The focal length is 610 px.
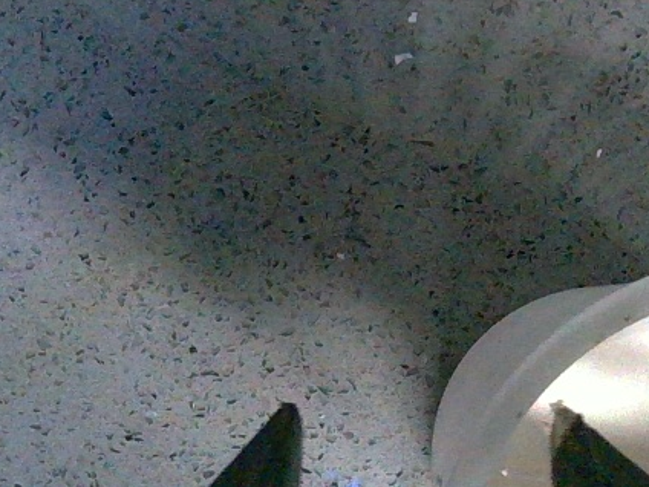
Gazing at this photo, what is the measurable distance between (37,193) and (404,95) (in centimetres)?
10.3

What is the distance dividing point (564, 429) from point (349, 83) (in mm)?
108

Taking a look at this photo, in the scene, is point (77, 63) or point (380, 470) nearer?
point (380, 470)

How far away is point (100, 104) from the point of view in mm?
173

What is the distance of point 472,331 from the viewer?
155 mm

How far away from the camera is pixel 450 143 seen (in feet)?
0.528

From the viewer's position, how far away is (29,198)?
17.2cm

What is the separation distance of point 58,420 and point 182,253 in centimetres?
5.6

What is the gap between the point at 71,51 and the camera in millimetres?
176

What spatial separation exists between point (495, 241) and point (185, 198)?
83 millimetres

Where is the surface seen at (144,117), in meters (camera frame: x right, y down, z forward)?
(-0.048, -0.034, 0.171)

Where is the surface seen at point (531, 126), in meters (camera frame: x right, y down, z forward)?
(0.054, -0.030, 0.159)

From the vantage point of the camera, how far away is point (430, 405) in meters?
0.155

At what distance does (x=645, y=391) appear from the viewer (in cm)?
15.2

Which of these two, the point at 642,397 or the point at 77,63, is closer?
the point at 642,397

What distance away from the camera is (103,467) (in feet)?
0.533

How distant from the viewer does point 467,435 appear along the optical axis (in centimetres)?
7.9

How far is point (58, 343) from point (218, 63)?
0.087 metres

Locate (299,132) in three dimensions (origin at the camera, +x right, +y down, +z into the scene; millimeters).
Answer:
(-6, -29, 166)

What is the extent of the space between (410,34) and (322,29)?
0.078 feet
